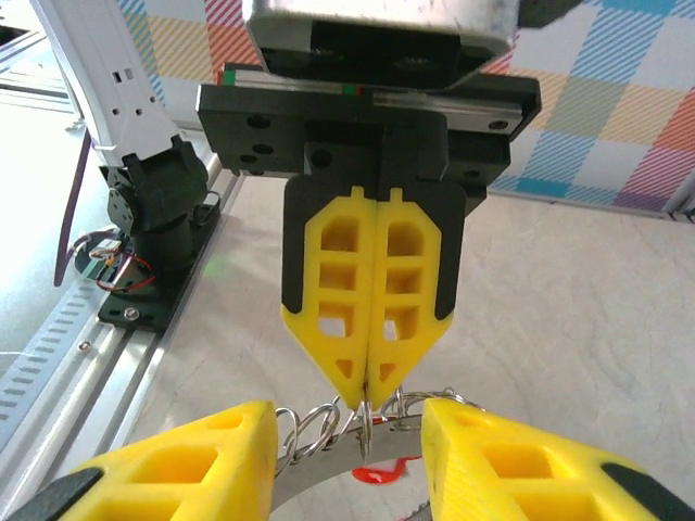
Along the camera's viewing axis, the spot at pixel column 168, row 406 is 37 cm out.
Weighing the spot at pixel column 605, row 337 against the spot at pixel column 399, row 344 for camera distance, the nearer is the spot at pixel column 399, row 344.
The estimated distance from the spot at pixel column 168, row 406 to the spot at pixel column 388, row 313 is 32 cm.
Measured from the camera, the spot at pixel column 62, row 289 is 45 cm away.
Of the spot at pixel column 623, row 472 and the spot at pixel column 30, row 162, the lower depth value goes to the spot at pixel column 623, row 472.
From where the picture was taken, the spot at pixel column 388, row 313 is about 13 cm away.
